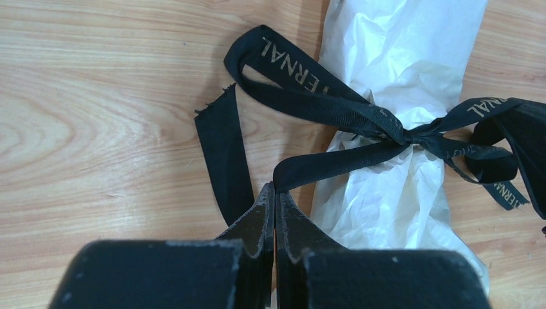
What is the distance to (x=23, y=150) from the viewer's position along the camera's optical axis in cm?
13.8

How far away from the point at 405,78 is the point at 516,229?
0.261 m

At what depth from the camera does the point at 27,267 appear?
151mm

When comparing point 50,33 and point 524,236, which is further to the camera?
point 524,236

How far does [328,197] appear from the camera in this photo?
0.569 ft

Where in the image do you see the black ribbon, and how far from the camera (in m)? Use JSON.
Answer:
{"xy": [322, 103], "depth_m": 0.154}

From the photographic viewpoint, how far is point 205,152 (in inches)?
6.64

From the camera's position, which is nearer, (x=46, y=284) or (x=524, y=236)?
(x=46, y=284)

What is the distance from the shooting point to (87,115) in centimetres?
14.4

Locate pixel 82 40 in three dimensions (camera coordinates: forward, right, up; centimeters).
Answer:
(13.6, -9.7, 5.8)

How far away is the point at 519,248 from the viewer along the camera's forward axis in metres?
0.317

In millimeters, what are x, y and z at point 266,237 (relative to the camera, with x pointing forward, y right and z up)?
(79, -3, -23)

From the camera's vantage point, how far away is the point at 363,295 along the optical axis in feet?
0.099

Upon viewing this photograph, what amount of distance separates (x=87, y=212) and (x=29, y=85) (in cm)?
7.1

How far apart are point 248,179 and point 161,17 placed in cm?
10.4

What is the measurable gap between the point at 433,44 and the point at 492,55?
0.103m

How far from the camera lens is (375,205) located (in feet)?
0.580

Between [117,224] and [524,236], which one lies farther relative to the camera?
[524,236]
